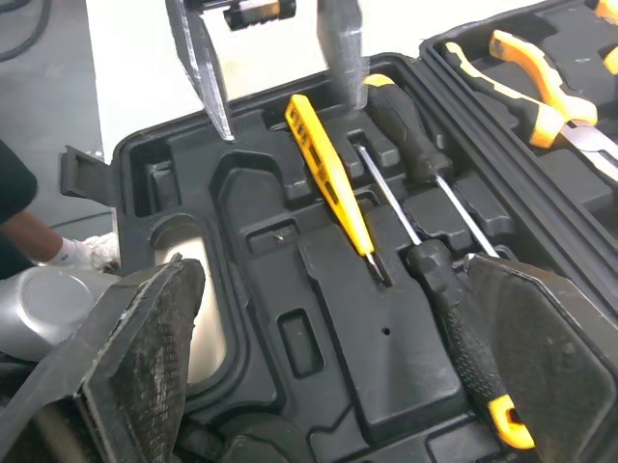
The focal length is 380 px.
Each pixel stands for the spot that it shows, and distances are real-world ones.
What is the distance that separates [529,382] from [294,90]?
0.204m

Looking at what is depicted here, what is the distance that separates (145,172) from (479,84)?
0.653 feet

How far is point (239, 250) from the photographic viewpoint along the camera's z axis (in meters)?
0.193

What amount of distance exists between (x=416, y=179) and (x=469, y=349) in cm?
9.0

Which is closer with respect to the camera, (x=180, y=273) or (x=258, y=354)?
(x=180, y=273)

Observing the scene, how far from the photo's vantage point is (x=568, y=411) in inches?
2.53

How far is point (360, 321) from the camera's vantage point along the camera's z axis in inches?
6.22

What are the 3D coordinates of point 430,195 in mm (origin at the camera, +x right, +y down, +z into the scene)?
(60, -19, 187)

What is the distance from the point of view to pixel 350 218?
0.180m

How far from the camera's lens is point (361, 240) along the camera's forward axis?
175 mm

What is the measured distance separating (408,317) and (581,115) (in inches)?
5.84

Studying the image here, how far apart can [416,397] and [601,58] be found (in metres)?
0.229

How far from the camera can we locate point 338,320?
15.9 cm

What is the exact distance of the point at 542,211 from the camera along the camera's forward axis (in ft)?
0.551

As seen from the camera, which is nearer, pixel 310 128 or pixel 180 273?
pixel 180 273

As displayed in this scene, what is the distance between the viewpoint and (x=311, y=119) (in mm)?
205

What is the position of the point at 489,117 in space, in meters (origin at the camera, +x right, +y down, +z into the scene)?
(0.094, -0.061, 0.197)

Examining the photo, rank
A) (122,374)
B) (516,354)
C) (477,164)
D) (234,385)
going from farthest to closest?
(477,164) > (234,385) > (516,354) > (122,374)

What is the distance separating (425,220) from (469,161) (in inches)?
1.62

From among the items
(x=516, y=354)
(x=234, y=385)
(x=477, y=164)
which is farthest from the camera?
(x=477, y=164)

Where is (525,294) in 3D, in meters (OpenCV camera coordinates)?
(0.044, 0.012, 0.076)

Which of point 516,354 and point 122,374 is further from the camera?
point 516,354

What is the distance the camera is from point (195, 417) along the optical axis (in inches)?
5.66
